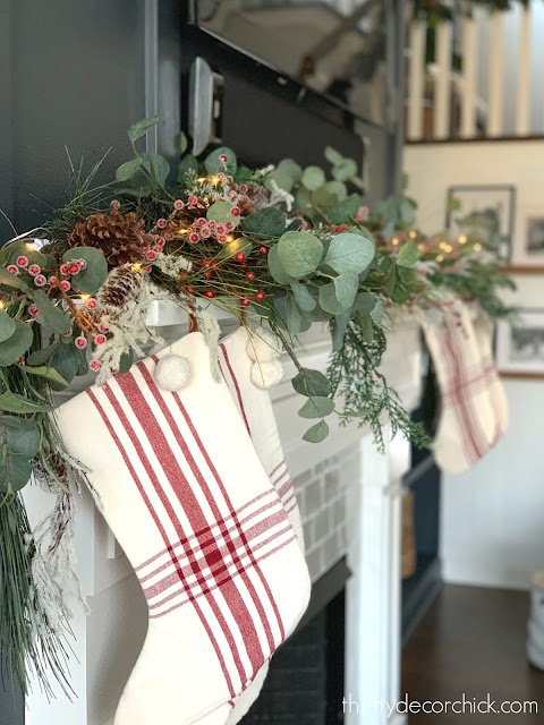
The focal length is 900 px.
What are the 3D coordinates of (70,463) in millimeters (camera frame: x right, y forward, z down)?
(-226, 1016, 114)

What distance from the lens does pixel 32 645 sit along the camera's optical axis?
100 centimetres

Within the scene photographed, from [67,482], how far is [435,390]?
1820 millimetres

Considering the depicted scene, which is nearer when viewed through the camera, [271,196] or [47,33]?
[47,33]

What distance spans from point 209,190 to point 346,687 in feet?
5.14

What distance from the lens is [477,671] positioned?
10.2ft

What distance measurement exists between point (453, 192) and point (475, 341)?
1.34 metres

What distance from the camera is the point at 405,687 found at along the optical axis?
3.00 metres

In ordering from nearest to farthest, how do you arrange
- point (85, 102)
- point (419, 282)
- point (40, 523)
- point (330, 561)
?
point (40, 523)
point (85, 102)
point (419, 282)
point (330, 561)

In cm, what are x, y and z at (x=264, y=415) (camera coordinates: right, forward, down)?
(-1, 121, 7)

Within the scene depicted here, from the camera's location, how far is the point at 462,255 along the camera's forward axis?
2432mm

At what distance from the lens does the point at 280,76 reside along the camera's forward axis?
5.99ft

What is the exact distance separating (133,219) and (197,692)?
0.56 m

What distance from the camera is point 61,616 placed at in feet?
3.36

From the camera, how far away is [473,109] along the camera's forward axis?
12.7ft

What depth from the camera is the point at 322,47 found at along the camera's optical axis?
2020mm

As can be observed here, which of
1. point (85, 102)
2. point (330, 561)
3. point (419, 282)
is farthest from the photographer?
point (330, 561)

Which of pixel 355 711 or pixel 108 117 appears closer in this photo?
pixel 108 117

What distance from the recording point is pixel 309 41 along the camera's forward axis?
75.9 inches

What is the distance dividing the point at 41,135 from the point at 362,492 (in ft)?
4.63

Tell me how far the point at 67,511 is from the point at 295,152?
1.15 meters

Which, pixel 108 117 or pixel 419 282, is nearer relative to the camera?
pixel 108 117

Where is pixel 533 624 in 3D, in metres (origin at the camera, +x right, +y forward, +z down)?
(0.92, 3.18, 0.92)
